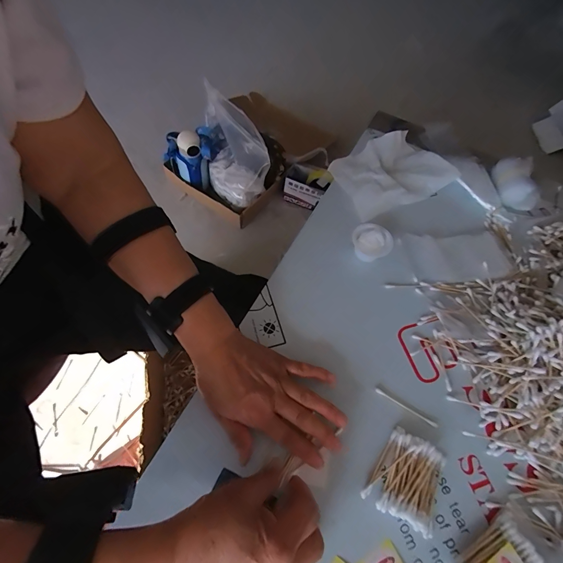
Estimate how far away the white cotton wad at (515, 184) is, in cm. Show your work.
Edges: (515, 157), (515, 210)
Physical size ≈ 8.4 cm
Size in the image = 210 - 157 = 53 px
Focal length ≈ 320 px
Depth = focal length * physical size / size in the image = 320 * 8.4 / 53 = 50.7 cm
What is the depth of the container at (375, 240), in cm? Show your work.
Edges: (352, 242), (393, 242)
Physical size ≈ 5.7 cm
Size in the image = 393 - 352 = 41 px
Depth = focal length * physical size / size in the image = 320 * 5.7 / 41 = 44.5 cm
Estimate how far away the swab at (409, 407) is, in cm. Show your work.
Edges: (375, 387), (438, 425)
Physical size ≈ 8.1 cm
Size in the image = sqrt((438 - 375)^2 + (425 - 387)^2) = 74 px
Depth = focal length * physical size / size in the image = 320 * 8.1 / 74 = 35.0 cm
